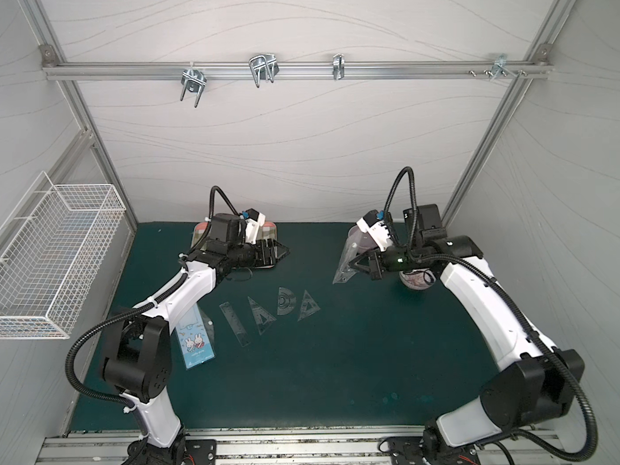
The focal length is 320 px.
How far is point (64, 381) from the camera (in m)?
0.839
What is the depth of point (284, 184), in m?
1.154
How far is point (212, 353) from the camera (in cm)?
90.7
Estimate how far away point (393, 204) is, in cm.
68.1
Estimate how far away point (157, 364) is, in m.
0.470
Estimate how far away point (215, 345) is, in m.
0.938
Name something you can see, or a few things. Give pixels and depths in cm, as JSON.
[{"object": "clear protractor", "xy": [286, 300], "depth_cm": 102.9}, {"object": "clear straight ruler", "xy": [227, 310], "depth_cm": 100.8}, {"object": "clear triangle set square", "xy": [308, 311], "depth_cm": 100.7}]
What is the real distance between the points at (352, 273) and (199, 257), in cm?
36.3
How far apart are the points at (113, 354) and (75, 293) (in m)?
0.209
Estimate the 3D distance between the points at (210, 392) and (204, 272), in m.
0.413
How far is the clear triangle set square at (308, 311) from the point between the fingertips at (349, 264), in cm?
27.5
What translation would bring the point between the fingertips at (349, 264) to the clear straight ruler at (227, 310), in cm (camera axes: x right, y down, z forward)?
-33.3, 14.9, 21.5
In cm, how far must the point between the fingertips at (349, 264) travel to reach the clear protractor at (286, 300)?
30.5
